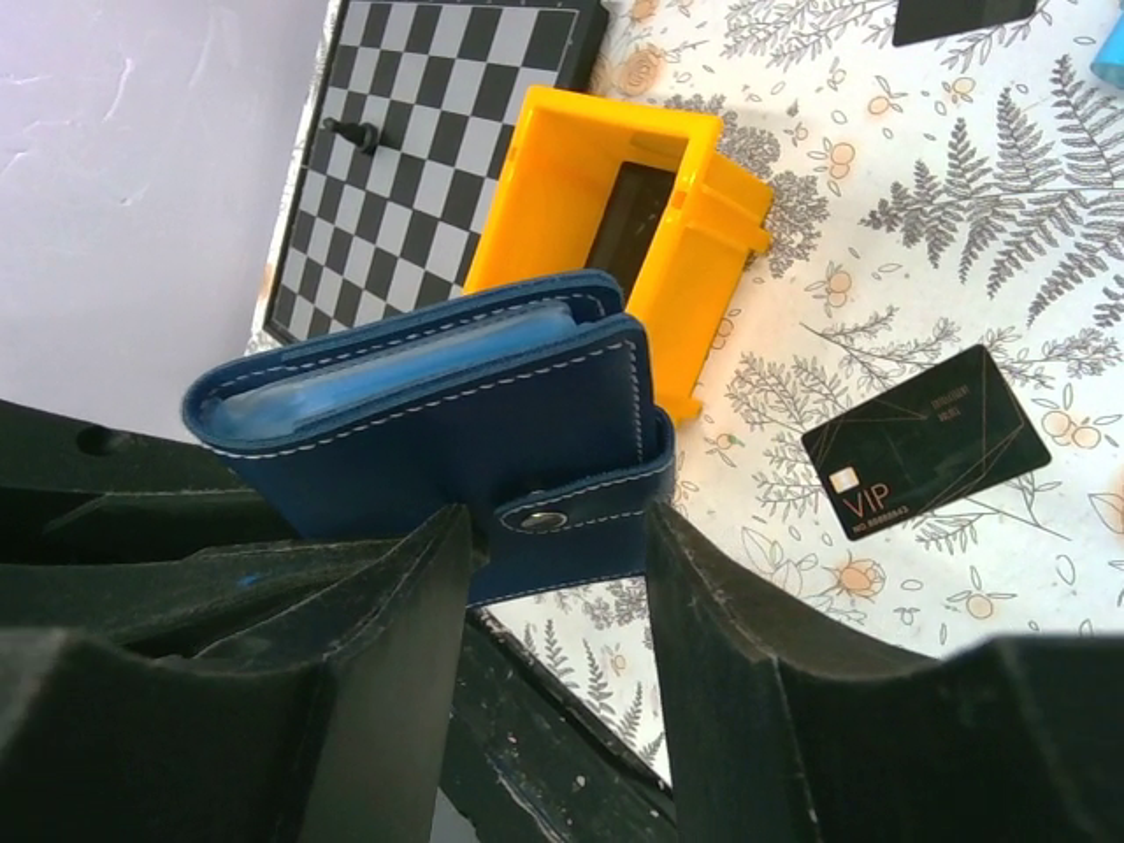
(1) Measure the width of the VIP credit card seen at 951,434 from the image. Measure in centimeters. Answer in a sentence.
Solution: The estimated width of the VIP credit card seen at 951,434 is 5.1 centimeters.
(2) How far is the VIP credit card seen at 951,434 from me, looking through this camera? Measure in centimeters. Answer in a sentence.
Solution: Seen from the camera, the VIP credit card seen at 951,434 lies at a depth of 28.1 centimeters.
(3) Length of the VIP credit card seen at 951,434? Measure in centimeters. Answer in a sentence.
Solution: Judging from the image, the VIP credit card seen at 951,434 is about 8.4 centimeters long.
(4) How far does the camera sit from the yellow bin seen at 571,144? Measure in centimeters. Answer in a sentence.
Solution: The distance between the lens and the yellow bin seen at 571,144 is 36.2 centimeters.
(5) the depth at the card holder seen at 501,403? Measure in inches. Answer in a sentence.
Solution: The depth of the card holder seen at 501,403 is 4.5 inches.
